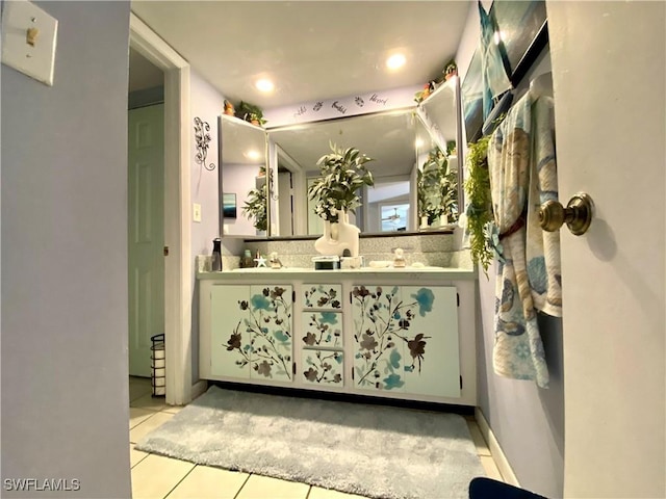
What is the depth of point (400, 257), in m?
1.785
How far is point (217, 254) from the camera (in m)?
1.901
